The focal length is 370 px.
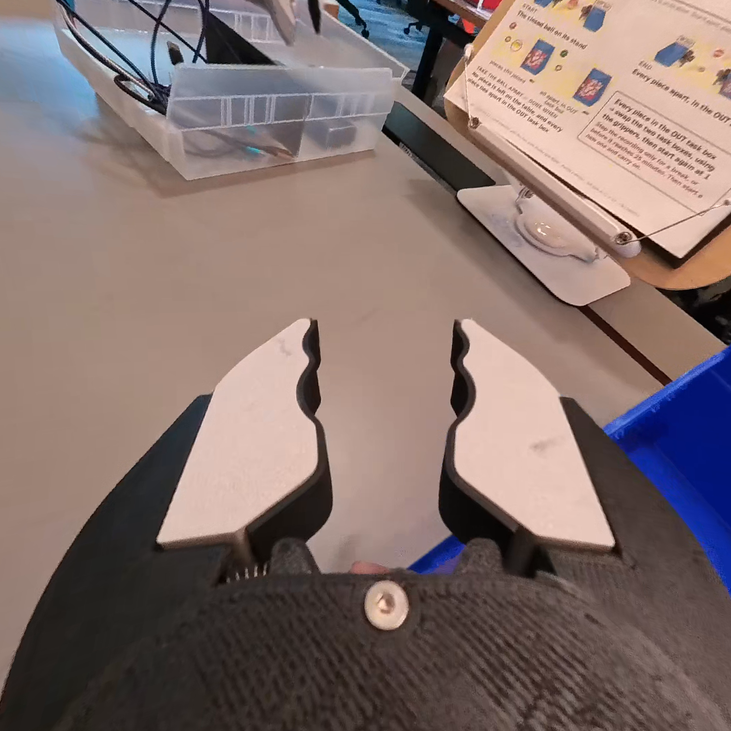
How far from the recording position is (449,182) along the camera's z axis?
1.654 feet

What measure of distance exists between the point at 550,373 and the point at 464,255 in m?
0.16

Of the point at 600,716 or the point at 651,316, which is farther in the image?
the point at 651,316

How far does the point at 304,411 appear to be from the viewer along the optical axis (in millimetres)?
89

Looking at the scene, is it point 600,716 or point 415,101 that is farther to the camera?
point 415,101

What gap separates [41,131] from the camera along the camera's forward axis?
34.4cm

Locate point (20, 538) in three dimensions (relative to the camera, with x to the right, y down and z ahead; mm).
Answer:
(-157, 78, 185)

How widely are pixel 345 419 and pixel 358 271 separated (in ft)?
0.51

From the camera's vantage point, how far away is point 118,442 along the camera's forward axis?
217 millimetres

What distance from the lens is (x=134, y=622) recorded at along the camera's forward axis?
0.06 m

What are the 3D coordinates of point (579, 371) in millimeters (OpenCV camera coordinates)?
(209, 4, 350)

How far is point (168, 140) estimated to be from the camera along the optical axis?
0.32m

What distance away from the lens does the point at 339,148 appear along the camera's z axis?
457 millimetres

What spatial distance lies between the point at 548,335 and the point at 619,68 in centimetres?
24.3

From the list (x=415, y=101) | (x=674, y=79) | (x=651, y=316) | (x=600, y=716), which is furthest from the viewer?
(x=415, y=101)

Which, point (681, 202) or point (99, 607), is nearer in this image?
point (99, 607)

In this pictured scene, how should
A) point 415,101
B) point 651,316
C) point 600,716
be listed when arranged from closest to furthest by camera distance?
point 600,716
point 651,316
point 415,101

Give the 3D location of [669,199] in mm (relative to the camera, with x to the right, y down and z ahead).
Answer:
(258, -142, 292)

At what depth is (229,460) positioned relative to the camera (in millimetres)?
78

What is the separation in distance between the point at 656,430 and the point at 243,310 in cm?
36.1

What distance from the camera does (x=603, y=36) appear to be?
30.5 centimetres

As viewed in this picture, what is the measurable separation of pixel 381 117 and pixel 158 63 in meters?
0.26

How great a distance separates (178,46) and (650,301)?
66.3 cm
